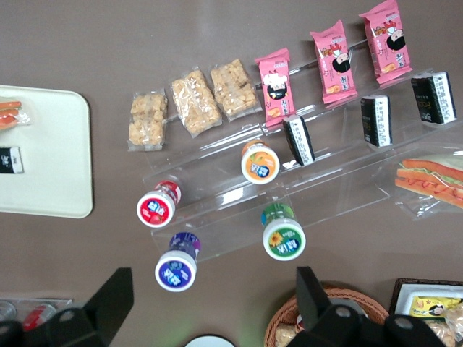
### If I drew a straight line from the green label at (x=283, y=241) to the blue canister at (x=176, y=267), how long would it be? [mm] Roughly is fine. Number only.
148

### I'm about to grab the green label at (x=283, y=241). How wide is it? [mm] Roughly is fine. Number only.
41

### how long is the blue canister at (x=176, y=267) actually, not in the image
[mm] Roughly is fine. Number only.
90

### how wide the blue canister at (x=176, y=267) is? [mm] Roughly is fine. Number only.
49

